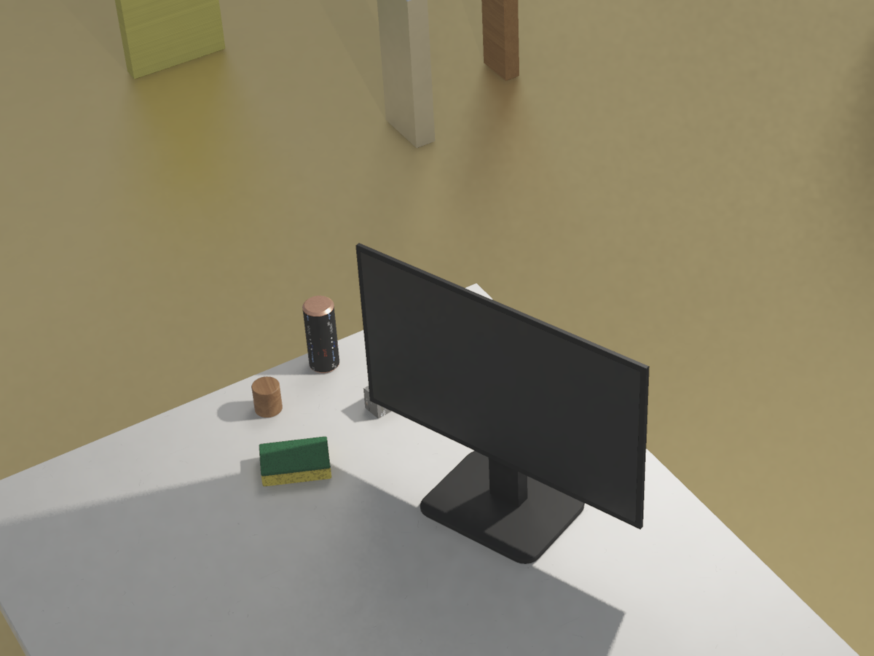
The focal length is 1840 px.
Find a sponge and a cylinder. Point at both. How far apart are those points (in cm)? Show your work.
Sponge: at (294, 461), depth: about 294.2 cm
Cylinder: at (266, 396), depth: about 303.7 cm
Offset across the image: about 11.2 cm
Depth offset = 303.7 - 294.2 = 9.5 cm
Total distance = sqrt(offset across the image^2 + depth offset^2) = sqrt(11.2^2 + 9.5^2) = 14.7 cm
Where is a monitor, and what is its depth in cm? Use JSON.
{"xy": [505, 407], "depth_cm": 273.1}
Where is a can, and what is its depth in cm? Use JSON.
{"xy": [321, 334], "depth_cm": 308.8}
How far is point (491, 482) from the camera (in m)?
2.875
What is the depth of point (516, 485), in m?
2.838
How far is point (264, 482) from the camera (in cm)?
293.5
